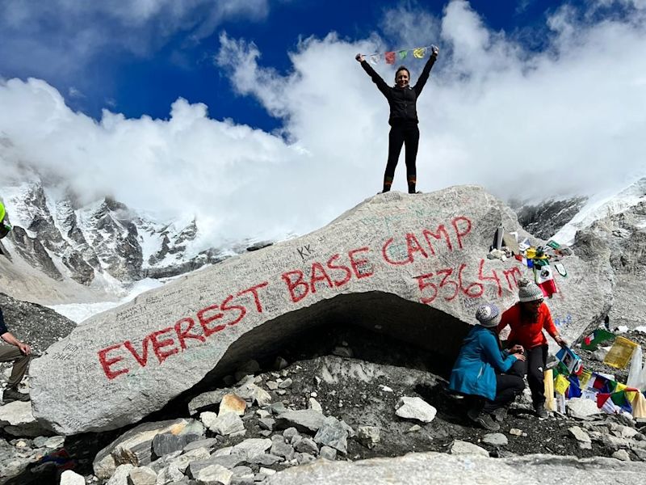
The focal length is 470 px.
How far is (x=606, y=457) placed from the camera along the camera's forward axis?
16.6 ft

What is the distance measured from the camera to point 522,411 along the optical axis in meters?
6.57

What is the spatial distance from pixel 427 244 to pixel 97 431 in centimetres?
546

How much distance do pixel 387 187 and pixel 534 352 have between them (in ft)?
13.2

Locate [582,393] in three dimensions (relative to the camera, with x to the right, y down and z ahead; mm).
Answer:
(4050, 2350, 7406)

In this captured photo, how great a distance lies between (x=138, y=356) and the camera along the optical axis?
6555mm

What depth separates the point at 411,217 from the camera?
7.54m

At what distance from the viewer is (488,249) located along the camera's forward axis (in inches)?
311

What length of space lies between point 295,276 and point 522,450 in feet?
12.0

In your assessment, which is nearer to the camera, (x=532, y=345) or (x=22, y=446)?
(x=532, y=345)

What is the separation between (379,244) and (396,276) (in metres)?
0.56

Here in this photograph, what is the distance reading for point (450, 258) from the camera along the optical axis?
746 centimetres

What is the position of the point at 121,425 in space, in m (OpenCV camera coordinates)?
(-2.78, 2.53, 6.55)

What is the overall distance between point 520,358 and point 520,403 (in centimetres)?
116

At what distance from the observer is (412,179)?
902 centimetres

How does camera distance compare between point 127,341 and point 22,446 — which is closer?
point 127,341

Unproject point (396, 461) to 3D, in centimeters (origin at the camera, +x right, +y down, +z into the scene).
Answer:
(72, 217, 470)

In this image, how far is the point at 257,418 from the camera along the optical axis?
20.6ft

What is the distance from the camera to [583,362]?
995 centimetres

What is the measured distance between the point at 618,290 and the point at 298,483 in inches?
883
